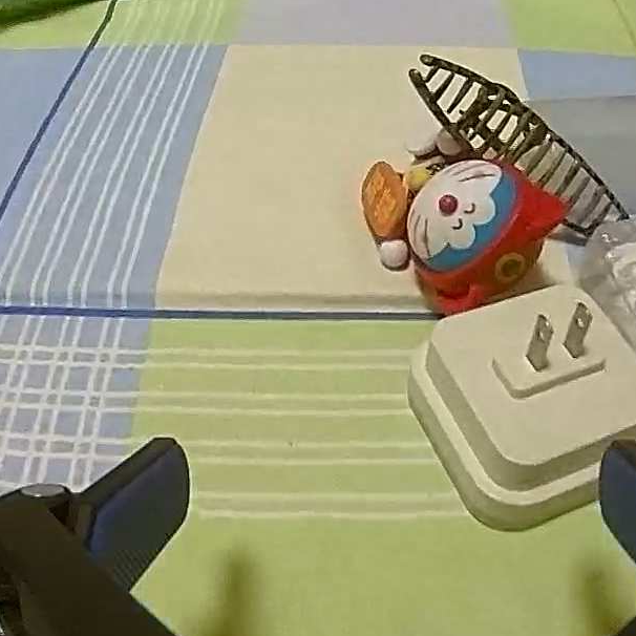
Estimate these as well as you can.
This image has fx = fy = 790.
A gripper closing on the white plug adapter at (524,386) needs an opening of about 2.5 inches.
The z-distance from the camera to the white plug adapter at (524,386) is 8.0 inches.
